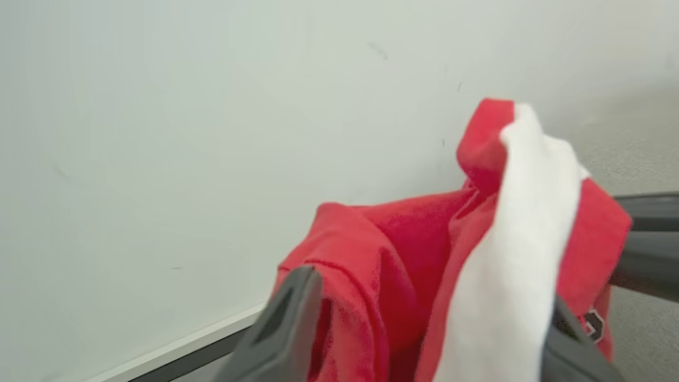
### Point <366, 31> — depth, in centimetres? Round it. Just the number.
68

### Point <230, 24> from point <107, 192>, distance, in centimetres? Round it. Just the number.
25

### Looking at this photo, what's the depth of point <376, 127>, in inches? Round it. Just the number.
30

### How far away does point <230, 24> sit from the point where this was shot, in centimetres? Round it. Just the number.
60

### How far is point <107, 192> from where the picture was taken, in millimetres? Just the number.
607

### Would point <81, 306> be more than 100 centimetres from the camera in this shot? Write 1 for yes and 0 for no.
0

